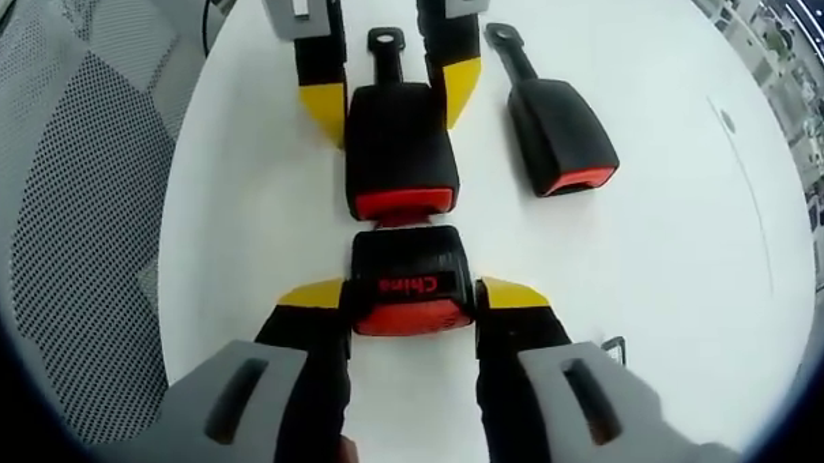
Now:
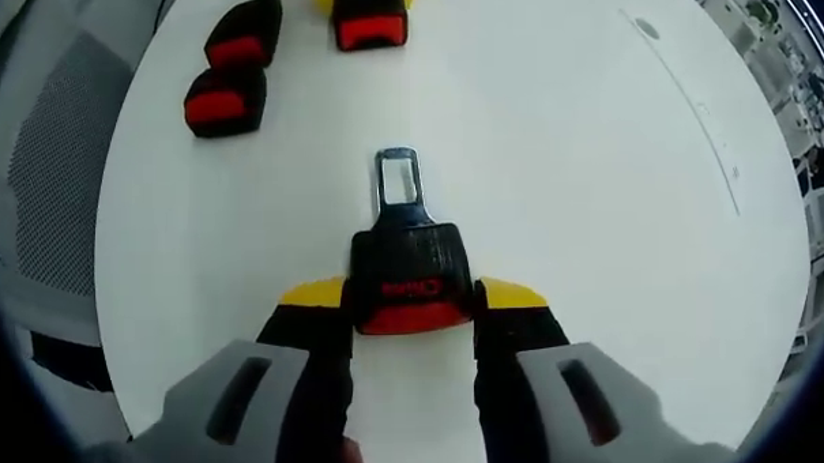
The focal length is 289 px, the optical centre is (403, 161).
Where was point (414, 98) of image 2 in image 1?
[604, 252]
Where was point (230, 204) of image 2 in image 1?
[426, 405]
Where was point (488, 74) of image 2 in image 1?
[648, 210]
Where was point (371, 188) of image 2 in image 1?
hidden
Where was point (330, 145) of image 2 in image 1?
hidden
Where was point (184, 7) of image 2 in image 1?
[236, 40]
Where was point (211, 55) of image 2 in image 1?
[362, 194]
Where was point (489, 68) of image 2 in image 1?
[648, 202]
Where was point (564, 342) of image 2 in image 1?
on the gripper
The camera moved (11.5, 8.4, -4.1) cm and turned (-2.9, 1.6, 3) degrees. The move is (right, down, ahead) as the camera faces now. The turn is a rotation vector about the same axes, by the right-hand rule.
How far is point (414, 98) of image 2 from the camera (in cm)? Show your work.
In image 1: (604, 252)
Lens distortion: too large to triangulate
Depth: about 18.6 cm
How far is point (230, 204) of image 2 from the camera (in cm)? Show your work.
In image 1: (426, 405)
Lens distortion: too large to triangulate
Depth: about 14.6 cm
